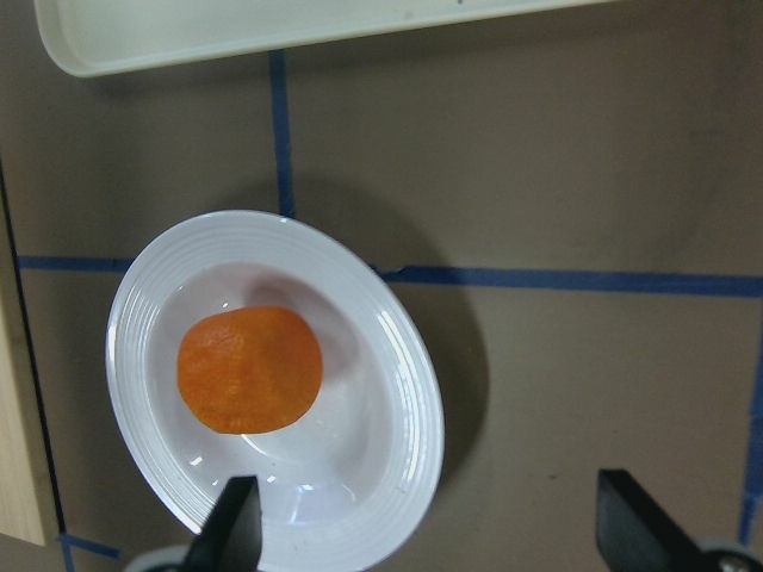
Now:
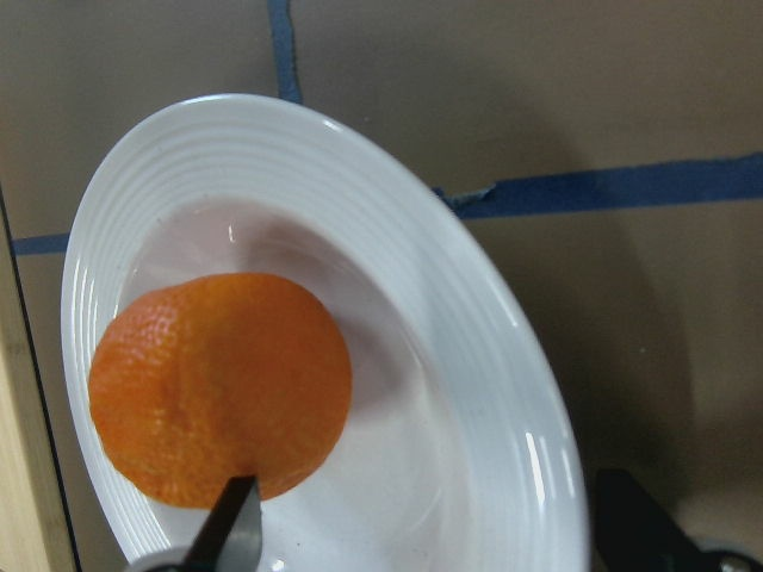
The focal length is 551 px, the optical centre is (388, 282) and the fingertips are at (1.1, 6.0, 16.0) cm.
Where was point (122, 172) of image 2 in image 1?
[178, 241]
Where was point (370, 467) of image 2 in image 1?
[325, 414]
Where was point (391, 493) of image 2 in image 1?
[338, 428]
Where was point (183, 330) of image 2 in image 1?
[253, 341]
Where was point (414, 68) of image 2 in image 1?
[361, 203]
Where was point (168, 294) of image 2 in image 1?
[236, 321]
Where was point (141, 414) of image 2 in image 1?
[228, 383]
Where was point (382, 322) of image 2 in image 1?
[339, 332]
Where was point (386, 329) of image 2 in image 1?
[342, 336]
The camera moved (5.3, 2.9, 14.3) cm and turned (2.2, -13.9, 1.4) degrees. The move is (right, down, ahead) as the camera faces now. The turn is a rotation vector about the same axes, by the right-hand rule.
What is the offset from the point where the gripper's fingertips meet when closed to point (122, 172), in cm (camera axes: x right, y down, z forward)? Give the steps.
Same point in image 1: (178, 241)
Lens distortion: small
Without the rotation = (178, 241) rotated by (-2.2, 13.9, -1.4) degrees = (320, 267)
Disparity in x = 320 - 122 = 198 px
Pixels from centre = 320 - 388 = -68 px
Depth = (focal length · move right - pixels from centre · move ahead) / disparity = (551 · 5.3 - (-68) · 14.3) / 198 = (2920.3 - (-972.4)) / 198 = 3892.7 / 198 = 19.7 cm
Right of the camera = (x - centre x) · depth / focal length = (122 - 388) · 19.7 / 551 = -9.5 cm
Down from the camera = (y - centre y) · depth / focal length = (172 - 282) · 19.7 / 551 = -3.9 cm
From the fingertips = (right, down, depth) - fingertips = (-9.5, -3.9, 19.7) - (1.1, 6.0, 16.0) = (-10.6, -9.9, 3.7) cm
If I closed now, would that point be between the fingertips? no
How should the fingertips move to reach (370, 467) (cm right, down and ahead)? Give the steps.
Same point in image 1: (325, 414)
Lens distortion: small
Without the rotation = (325, 414) rotated by (-2.2, 13.9, -1.4) degrees = (463, 437)
Disparity in x = 463 - 370 = 93 px
Pixels from centre = 463 - 388 = 75 px
Depth = (focal length · move right - pixels from centre · move ahead) / disparity = (551 · 5.3 - 75 · 14.3) / 93 = (2920.3 - 1072.5) / 93 = 1847.8 / 93 = 19.9 cm
Right of the camera = (x - centre x) · depth / focal length = (370 - 388) · 19.9 / 551 = -0.7 cm
Down from the camera = (y - centre y) · depth / focal length = (467 - 282) · 19.9 / 551 = 6.7 cm
From the fingertips = (right, down, depth) - fingertips = (-0.7, 6.7, 19.9) - (1.1, 6.0, 16.0) = (-1.8, 0.7, 3.9) cm
If I closed now, would that point be between the fingertips? no
